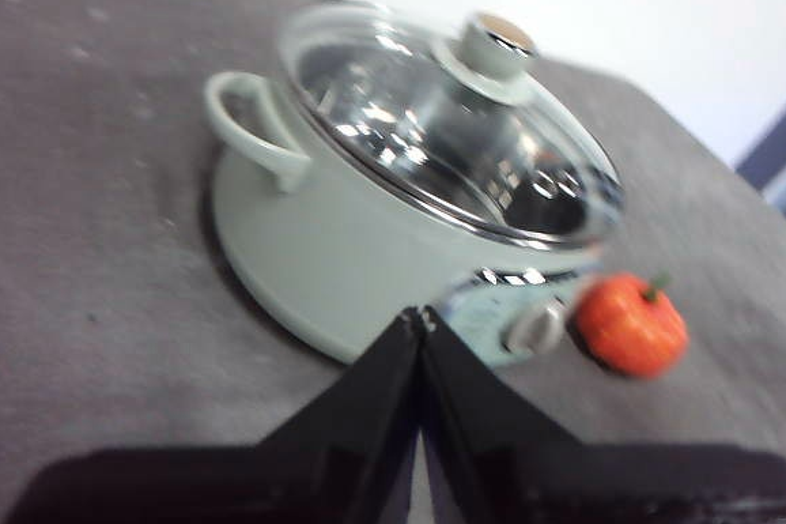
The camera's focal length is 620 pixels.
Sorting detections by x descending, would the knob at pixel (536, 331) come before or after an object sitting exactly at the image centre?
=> before
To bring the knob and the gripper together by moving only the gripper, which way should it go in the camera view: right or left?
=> right
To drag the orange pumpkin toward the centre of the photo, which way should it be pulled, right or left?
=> left
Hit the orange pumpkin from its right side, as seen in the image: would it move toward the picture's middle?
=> yes
